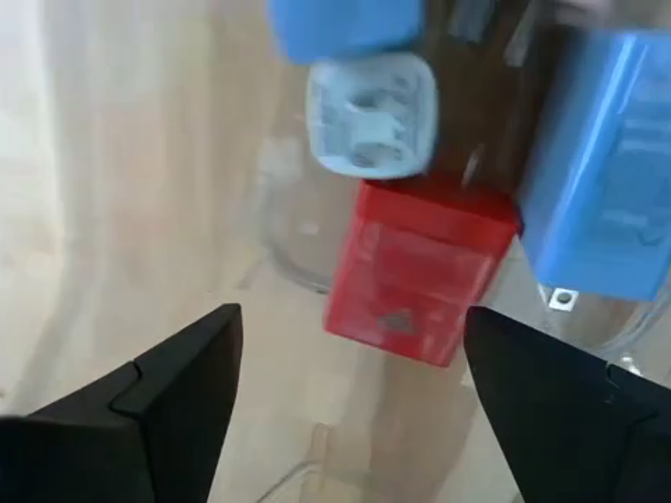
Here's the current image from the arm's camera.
Q: Suppose a robot drags the blue block @ (639, 166) a little to the right. Relative to the image, is that toward the centre or away from the centre?
A: away from the centre
Q: Which way, left or right in the camera's view, would the blue block @ (639, 166) move if kicked on the side turned toward the red block @ (414, 273)?
A: right
Q: If you ran a tape measure from the lens to each object, which of the red block @ (414, 273) or the blue block @ (639, 166) would give the larger reading?
A: the red block
Q: Stretching a string straight from the camera to each, which of the red block @ (414, 273) or the blue block @ (639, 166) needs more string?
A: the red block
